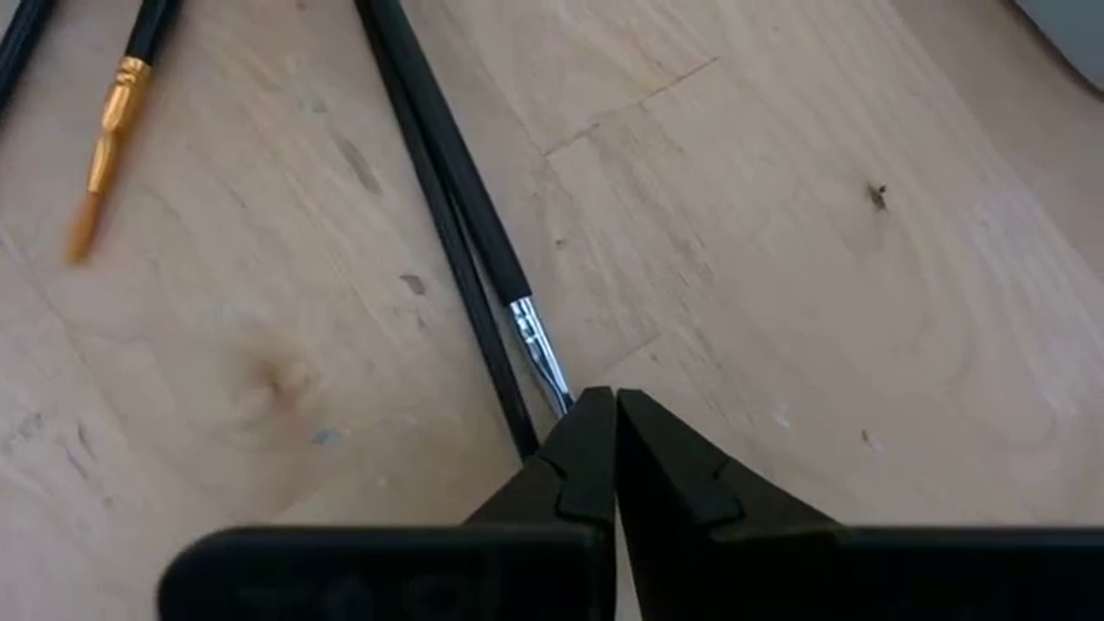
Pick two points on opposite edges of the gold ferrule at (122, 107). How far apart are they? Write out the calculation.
Physical span ≈ 2.7 cm
Opposite edges: (92, 191), (139, 60)
Apparent span = √((139 − 92)² + (191 − 60)²) = 139 px
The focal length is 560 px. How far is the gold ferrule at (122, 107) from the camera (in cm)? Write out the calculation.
Distance = focal length × physical span / apparent span = 560 × 2.7 / 139 = 10.9 cm
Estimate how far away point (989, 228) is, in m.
0.122
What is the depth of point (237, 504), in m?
0.099
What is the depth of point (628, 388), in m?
0.109
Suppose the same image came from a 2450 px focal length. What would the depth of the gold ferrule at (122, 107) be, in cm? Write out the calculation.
Distance = focal length × physical span / apparent span = 2450 × 2.7 / 139 = 47.6 cm
